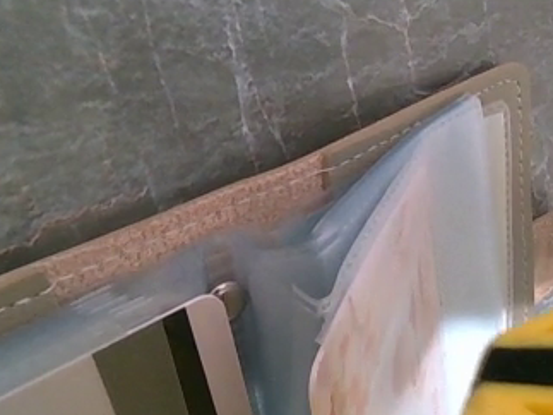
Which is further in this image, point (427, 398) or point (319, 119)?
point (427, 398)

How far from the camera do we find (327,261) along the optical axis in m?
0.111

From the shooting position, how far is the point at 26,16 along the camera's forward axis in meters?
0.083

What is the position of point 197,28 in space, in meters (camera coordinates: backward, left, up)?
(-0.096, 0.011, 0.025)

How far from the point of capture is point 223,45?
0.099 meters

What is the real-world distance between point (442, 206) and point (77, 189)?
0.071m

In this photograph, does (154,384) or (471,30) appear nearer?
(154,384)

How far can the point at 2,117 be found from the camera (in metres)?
0.084

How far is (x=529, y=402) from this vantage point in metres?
0.096

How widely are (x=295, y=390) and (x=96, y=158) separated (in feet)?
0.157

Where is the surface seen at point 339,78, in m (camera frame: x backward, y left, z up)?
(-0.113, -0.011, 0.021)

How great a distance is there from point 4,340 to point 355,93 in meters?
0.067

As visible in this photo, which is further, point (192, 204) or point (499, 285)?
point (499, 285)

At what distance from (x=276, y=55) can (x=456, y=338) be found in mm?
75

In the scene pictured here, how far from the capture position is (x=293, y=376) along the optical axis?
0.108 meters

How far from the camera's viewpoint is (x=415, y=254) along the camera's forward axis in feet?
0.409

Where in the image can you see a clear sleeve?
[425, 266]

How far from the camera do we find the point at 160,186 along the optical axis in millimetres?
98
